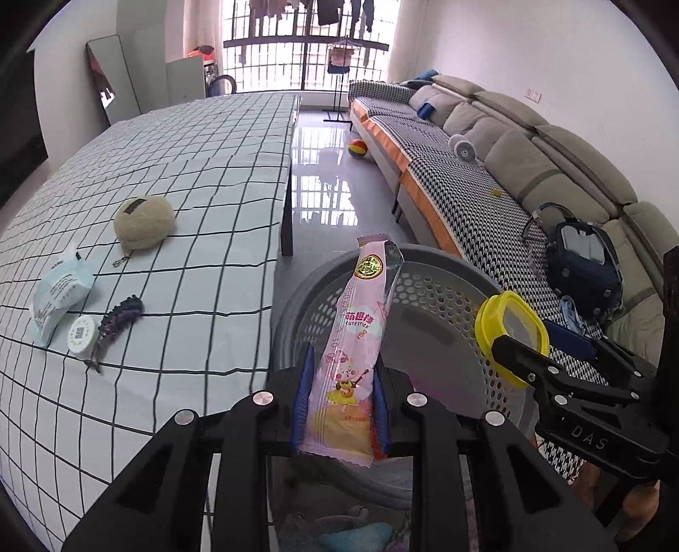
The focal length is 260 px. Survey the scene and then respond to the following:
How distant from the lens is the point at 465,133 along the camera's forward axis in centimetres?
142.9

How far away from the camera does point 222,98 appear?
67.9 cm

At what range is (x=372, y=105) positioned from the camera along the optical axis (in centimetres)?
183.7

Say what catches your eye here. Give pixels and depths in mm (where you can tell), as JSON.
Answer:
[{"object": "pink snack wrapper", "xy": [357, 336], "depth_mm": 106}, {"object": "white round lid", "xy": [82, 340]}, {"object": "dark purple toy", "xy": [117, 319], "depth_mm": 147}, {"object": "grey perforated basket", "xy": [441, 293], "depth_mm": 314}, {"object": "checked table", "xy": [191, 178], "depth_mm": 295}, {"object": "beige pouch", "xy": [144, 223], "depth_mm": 188}]

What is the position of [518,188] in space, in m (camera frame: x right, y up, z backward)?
(0.899, 0.484, -1.020)

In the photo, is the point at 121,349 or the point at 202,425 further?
the point at 121,349

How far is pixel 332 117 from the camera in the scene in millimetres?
2882

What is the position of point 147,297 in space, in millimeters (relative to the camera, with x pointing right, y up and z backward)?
(-164, -11, -177)

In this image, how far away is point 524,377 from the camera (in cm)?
11.2

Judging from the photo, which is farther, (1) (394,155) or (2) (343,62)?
(2) (343,62)

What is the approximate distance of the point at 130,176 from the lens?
0.999 feet

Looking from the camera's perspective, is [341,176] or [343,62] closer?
[341,176]

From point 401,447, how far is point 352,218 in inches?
59.03

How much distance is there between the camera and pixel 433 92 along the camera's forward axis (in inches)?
72.54

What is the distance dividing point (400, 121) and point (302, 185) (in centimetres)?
87.0

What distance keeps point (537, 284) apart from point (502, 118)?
4.425 feet

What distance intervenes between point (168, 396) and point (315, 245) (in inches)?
47.89

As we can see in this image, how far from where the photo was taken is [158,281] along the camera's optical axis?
0.19 meters
